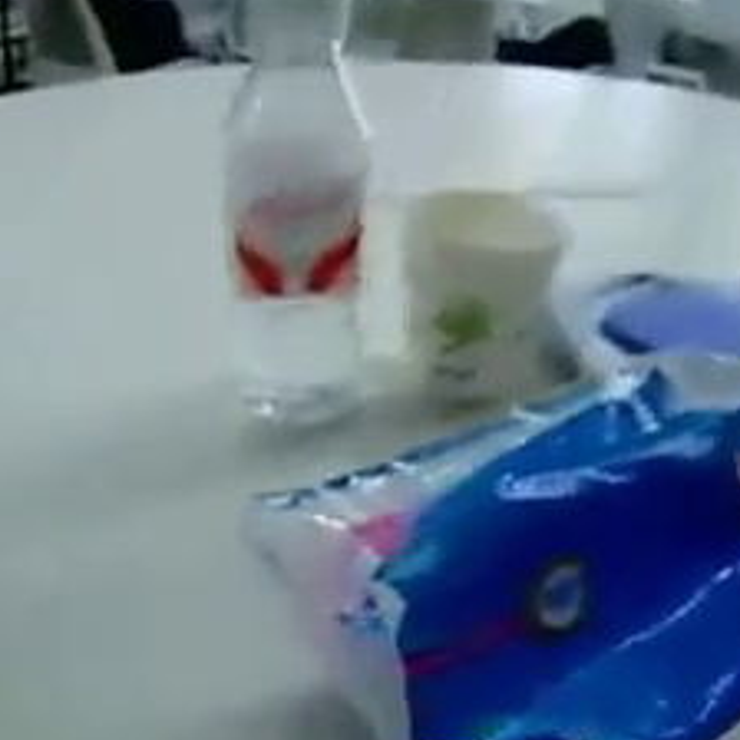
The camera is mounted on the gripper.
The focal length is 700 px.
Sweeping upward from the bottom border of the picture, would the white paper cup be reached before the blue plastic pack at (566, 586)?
No
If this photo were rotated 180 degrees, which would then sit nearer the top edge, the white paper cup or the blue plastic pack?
The blue plastic pack
